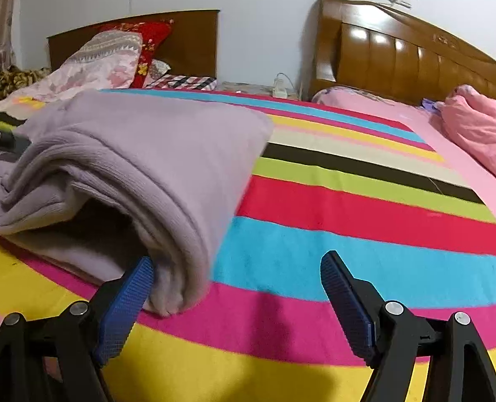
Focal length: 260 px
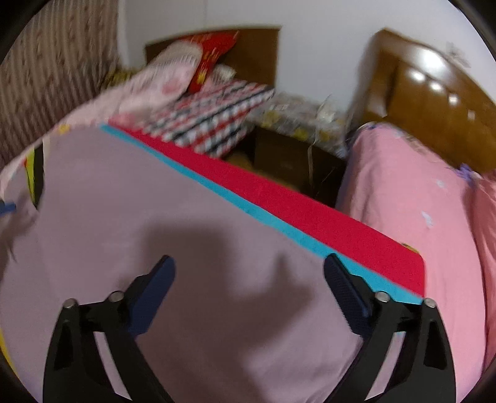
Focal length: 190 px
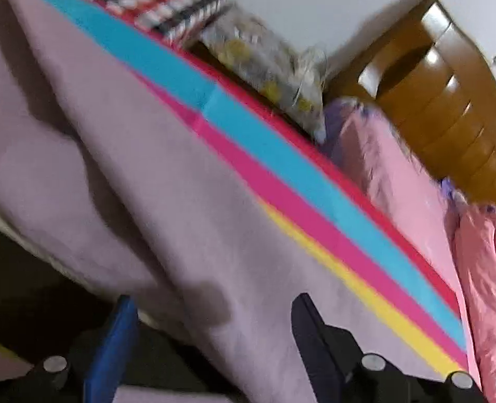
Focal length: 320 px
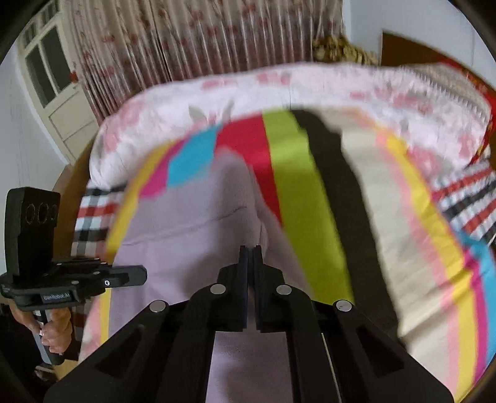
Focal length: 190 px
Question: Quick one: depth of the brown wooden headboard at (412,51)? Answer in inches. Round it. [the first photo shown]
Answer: approximately 45 inches

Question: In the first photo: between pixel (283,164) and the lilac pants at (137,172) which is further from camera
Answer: pixel (283,164)

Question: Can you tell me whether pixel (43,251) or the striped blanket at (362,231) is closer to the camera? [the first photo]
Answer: pixel (43,251)

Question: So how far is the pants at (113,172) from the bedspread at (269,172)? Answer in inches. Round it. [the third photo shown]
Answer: approximately 6 inches

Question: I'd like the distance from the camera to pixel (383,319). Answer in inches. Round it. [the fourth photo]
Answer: approximately 4 inches

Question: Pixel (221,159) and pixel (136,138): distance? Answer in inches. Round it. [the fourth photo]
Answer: approximately 18 inches

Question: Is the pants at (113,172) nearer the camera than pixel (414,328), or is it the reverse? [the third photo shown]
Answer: the pants at (113,172)

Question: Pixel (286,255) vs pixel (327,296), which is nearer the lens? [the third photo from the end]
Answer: pixel (327,296)

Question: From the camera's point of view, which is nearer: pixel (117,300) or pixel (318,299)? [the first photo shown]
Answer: pixel (117,300)

